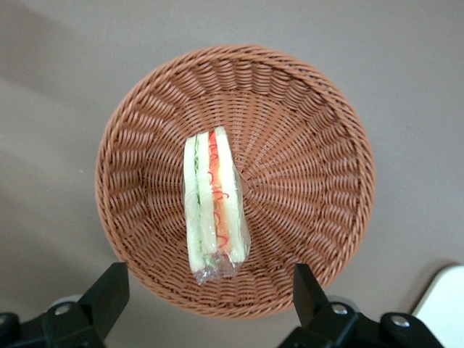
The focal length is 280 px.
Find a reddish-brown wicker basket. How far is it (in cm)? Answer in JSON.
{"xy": [304, 145], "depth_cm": 32.7}
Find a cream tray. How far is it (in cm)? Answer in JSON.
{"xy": [446, 304], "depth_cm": 36.9}
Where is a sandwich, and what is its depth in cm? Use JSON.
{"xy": [213, 203], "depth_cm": 25.6}
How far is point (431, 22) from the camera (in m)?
0.321
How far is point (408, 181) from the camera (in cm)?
34.8
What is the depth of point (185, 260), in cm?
35.1
